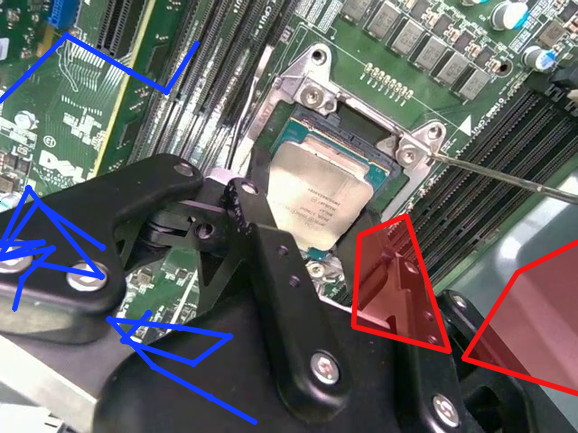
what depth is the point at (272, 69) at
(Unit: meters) 0.137
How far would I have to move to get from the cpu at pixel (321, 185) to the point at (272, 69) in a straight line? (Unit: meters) 0.050
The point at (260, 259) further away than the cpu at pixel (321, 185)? no
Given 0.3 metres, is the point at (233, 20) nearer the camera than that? yes
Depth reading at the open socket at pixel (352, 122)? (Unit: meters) 0.147
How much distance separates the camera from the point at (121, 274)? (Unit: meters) 0.066
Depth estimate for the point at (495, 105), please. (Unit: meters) 0.142
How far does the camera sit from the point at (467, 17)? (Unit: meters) 0.127
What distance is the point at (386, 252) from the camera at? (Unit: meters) 0.130
